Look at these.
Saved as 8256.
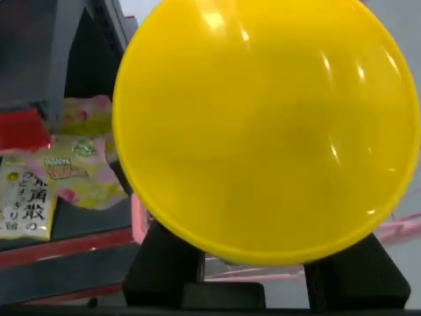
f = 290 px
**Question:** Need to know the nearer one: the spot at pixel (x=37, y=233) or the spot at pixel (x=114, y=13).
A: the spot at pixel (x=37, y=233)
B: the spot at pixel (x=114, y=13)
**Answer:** B

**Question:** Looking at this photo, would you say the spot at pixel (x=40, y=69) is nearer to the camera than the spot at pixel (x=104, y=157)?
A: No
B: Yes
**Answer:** B

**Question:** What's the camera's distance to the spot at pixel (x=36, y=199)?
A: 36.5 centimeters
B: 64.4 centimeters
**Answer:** B

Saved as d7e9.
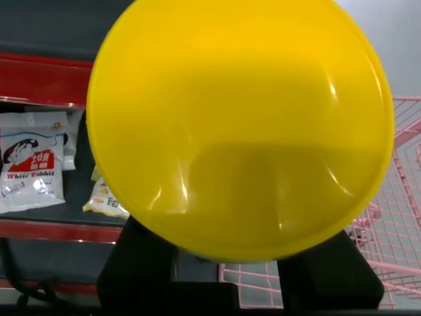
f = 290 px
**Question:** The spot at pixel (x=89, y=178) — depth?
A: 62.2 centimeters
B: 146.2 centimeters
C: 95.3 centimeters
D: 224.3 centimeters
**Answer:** A

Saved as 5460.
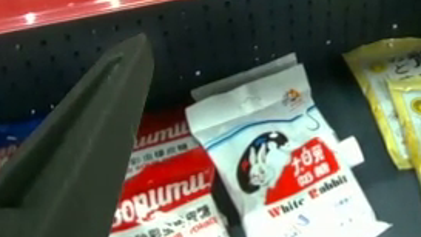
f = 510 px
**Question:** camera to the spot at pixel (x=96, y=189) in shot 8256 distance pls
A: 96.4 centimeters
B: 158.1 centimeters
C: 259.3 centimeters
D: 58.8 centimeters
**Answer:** D

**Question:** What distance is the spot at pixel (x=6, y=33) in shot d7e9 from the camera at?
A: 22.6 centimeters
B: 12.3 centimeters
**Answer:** A

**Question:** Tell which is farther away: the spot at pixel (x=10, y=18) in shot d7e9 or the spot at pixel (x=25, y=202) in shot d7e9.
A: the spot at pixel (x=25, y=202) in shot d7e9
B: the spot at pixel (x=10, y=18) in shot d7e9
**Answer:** A

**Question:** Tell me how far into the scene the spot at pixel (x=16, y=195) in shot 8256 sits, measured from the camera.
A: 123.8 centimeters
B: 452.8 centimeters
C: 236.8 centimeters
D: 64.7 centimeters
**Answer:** D

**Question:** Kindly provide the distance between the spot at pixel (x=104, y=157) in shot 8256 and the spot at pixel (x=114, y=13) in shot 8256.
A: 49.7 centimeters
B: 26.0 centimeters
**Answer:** B

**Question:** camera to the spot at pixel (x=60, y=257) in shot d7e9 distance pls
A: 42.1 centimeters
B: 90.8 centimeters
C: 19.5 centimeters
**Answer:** B

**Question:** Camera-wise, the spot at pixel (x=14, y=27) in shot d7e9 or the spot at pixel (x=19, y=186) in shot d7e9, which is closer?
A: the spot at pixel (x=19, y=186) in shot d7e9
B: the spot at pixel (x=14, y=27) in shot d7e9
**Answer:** B

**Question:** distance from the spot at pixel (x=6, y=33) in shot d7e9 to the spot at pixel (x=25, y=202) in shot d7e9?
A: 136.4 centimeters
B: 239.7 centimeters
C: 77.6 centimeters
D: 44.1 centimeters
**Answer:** D

